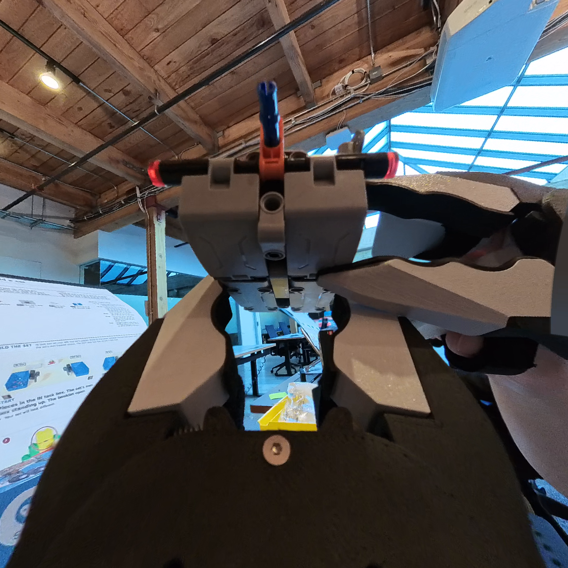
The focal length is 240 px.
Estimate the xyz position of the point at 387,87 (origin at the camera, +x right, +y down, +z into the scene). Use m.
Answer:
(0.917, -1.752, 2.120)

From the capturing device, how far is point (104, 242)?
13.024 feet

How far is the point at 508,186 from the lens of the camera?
0.125 meters

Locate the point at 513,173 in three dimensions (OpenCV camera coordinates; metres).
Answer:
(4.458, -2.141, 4.630)

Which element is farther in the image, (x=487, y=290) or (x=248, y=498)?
(x=487, y=290)

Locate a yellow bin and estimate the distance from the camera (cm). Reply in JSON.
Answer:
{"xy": [285, 415], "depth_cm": 67.0}

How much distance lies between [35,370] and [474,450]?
532mm

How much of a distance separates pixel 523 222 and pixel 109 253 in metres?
4.965

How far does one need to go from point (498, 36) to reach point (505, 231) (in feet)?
7.554

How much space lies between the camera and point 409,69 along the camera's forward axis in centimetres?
210.6

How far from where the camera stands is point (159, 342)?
0.081 m

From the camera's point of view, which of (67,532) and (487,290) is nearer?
(67,532)

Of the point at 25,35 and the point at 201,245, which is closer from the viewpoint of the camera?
the point at 201,245

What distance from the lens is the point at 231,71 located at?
2277mm

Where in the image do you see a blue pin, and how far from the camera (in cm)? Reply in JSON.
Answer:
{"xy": [267, 107], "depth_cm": 6.5}

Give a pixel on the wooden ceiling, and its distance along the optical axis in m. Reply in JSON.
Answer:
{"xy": [172, 46], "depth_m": 2.026}

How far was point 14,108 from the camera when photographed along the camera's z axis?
7.149 feet

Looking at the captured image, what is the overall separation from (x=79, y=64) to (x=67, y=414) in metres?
3.094

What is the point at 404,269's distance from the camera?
3.37 inches

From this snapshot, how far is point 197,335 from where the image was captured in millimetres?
83

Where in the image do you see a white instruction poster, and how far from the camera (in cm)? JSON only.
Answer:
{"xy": [55, 353], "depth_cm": 39.8}
